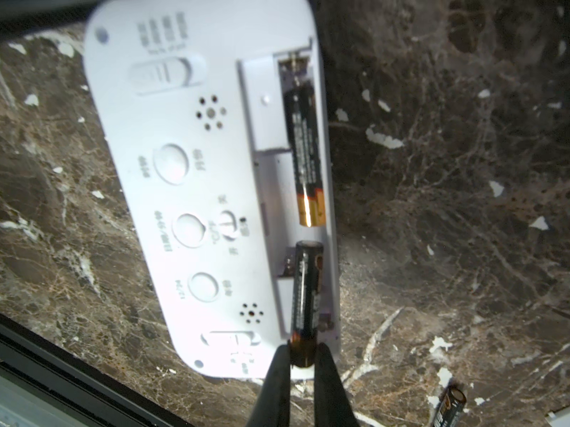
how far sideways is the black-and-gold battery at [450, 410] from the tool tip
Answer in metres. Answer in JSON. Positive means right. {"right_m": 0.091}
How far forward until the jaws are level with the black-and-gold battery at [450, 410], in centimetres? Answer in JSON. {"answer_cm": 2.0}
